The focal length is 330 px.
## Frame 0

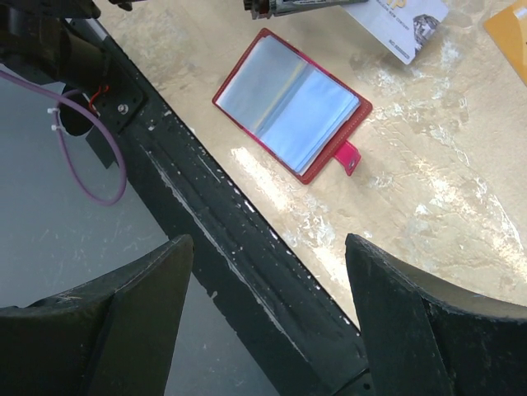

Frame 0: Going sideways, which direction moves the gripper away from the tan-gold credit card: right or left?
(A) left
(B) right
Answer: (A)
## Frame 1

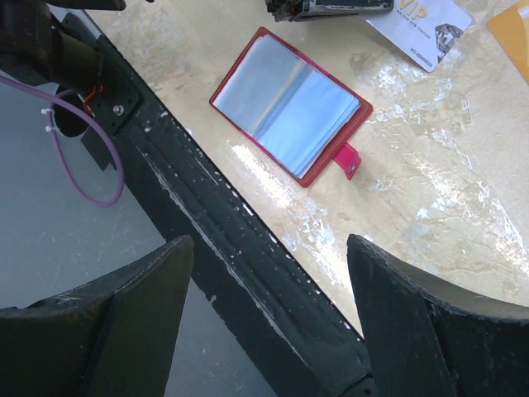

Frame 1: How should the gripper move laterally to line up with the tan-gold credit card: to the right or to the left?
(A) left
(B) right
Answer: (B)
